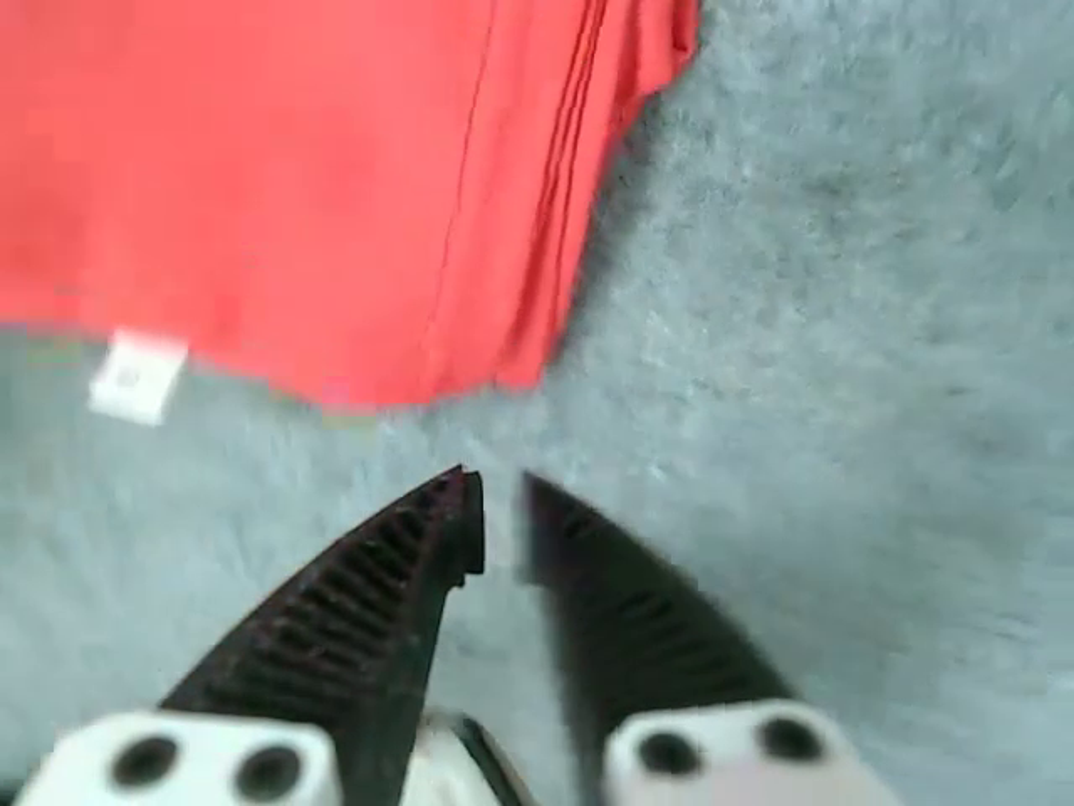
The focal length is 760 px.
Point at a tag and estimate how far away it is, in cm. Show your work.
Location: (136, 378)
Opposite edges: (100, 366), (174, 390)
Size in pixels = sqrt((174 - 100)**2 + (390 - 366)**2) = 78 px
Real size ~ 2.0 cm
Depth = focal length * real size / size in pixels = 760 * 2.0 / 78 = 19.5 cm
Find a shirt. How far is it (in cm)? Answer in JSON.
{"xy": [321, 187], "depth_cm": 18.3}
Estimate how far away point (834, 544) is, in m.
0.214
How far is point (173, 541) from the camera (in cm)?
22.0
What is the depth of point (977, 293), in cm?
19.1
